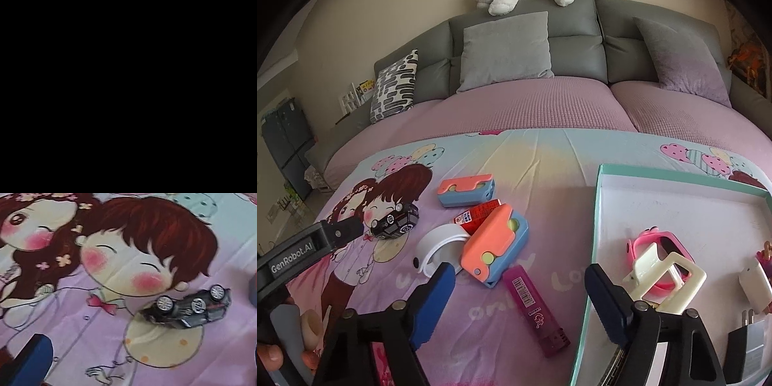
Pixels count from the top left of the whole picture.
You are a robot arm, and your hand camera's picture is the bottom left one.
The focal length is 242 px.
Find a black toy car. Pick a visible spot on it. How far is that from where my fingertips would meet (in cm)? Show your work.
Where the fingertips would meet: at (152, 331), depth ≈ 13.1 cm
Black toy car: at (187, 308), depth ≈ 17.6 cm
Ahead = object depth - fingertip depth = 17.6 - 13.1 = 4.5 cm
Right of the fingertips ≈ 2.6 cm
Down from the fingertips ≈ -0.6 cm
Straight-line distance = sqrt(ahead^2 + right^2 + down^2) = sqrt(4.5^2 + 2.6^2 + (-0.6)^2) = 5.2 cm
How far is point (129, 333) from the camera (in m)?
0.19
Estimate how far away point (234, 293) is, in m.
0.22
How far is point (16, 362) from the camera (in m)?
0.08
